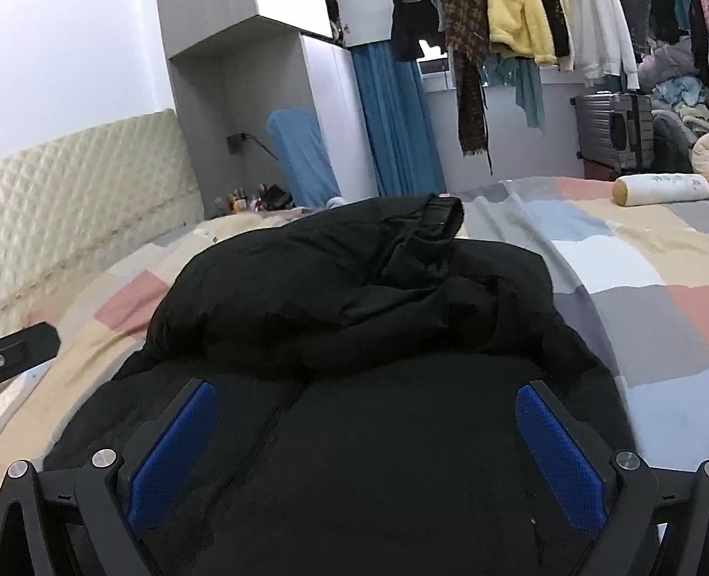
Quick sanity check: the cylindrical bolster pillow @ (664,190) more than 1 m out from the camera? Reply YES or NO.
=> NO.
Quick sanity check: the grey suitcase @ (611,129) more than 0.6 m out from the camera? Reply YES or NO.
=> YES.
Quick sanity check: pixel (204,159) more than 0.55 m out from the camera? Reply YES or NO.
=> YES.
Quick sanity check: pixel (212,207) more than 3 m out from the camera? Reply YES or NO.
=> NO.
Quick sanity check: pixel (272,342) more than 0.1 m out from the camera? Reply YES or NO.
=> YES.
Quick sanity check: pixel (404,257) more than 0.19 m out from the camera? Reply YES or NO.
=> YES.
